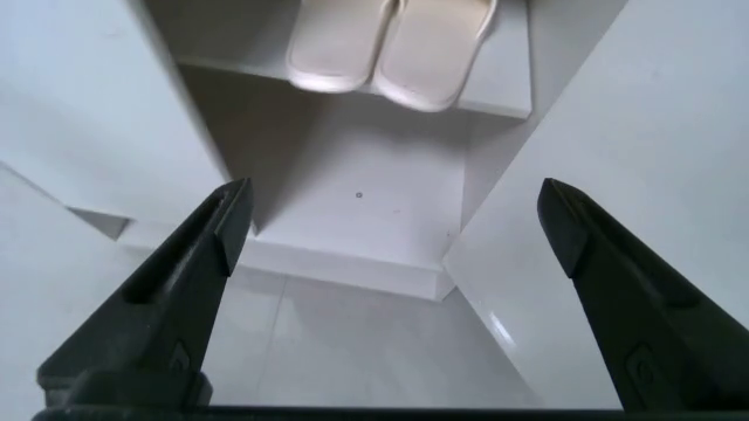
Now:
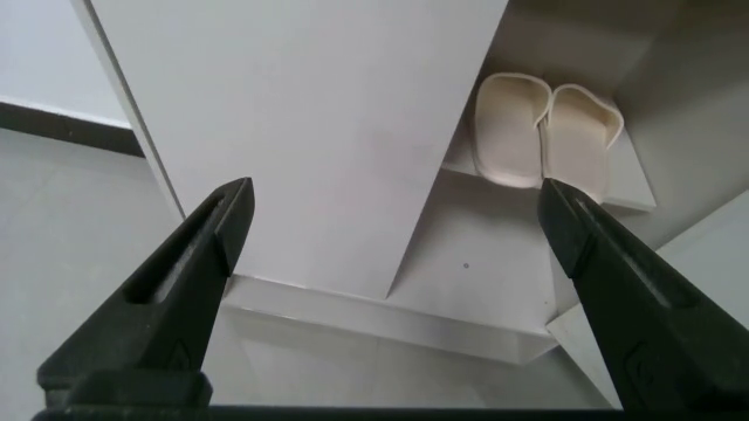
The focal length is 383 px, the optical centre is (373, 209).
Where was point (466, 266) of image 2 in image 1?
[359, 195]
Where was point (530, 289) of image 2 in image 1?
[434, 220]
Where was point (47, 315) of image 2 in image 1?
out of view
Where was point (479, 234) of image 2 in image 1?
[383, 159]
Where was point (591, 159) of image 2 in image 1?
[450, 51]
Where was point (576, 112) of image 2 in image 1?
out of view
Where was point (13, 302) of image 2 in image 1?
out of view
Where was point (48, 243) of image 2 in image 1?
out of view
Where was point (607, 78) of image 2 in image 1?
out of view
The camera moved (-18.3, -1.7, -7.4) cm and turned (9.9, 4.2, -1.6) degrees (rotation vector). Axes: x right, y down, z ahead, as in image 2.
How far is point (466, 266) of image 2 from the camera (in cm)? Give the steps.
Same point in image 1: (359, 195)
Lens distortion: small
Without the rotation = (359, 195) rotated by (-9.9, -4.2, 1.6) degrees = (330, 261)
Parallax in x = 330 - 466 = -136 px
Pixels from centre = 330 - 373 = -43 px
Depth = (focal length * move right - pixels from centre * move ahead) / parallax = (383 * (-18.3) - (-43) * (-7.4)) / (-136) = (-7008.9 - 318.2) / (-136) = -7327.1 / (-136) = 53.9 cm
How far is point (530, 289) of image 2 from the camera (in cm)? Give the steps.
Same point in image 1: (434, 220)
Lens distortion: small
Without the rotation = (434, 220) rotated by (-9.9, -4.2, 1.6) degrees = (405, 288)
Parallax in x = 405 - 530 = -125 px
Pixels from centre = 405 - 373 = 32 px
Depth = (focal length * move right - pixels from centre * move ahead) / parallax = (383 * (-18.3) - 32 * (-7.4)) / (-125) = (-7008.9 - (-236.8)) / (-125) = -6772.1 / (-125) = 54.2 cm
